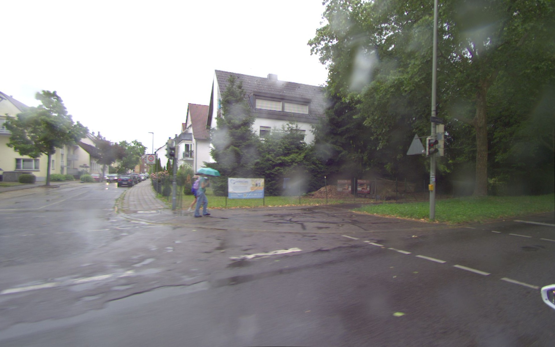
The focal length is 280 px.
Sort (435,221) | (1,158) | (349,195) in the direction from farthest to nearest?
(1,158) > (349,195) > (435,221)

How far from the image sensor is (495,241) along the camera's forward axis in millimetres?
6576

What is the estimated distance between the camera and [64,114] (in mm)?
31816

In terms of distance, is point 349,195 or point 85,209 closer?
point 85,209

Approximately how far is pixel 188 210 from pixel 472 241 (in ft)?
32.4

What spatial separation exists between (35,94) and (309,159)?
97.7 ft

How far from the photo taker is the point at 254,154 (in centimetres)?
2291

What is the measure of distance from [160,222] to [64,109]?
3249 cm

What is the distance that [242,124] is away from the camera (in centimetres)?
2213

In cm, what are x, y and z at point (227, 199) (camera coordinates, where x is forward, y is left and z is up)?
(1757, 320, -139)

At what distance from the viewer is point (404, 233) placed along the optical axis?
24.3ft

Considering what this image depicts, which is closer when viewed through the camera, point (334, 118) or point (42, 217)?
point (42, 217)

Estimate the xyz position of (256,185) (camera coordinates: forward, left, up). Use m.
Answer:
(15.08, 1.21, -0.49)

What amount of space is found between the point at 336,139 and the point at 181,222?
18.3 m

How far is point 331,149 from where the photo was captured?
81.1 ft

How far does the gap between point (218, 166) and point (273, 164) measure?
448 cm

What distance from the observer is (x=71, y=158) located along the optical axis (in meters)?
58.9

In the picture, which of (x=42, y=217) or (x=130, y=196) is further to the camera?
(x=130, y=196)

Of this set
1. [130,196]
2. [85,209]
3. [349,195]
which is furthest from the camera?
[349,195]

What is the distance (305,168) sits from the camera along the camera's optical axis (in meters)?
24.0

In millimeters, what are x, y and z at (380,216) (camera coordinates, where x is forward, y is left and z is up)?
(10410, -3680, -1425)

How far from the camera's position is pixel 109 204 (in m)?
14.6

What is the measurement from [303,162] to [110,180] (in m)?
44.8
